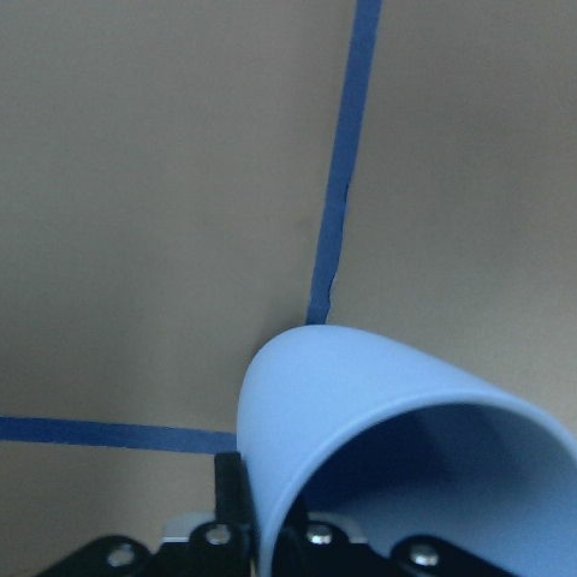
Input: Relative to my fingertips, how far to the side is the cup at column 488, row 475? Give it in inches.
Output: Probably 2.7 in right.
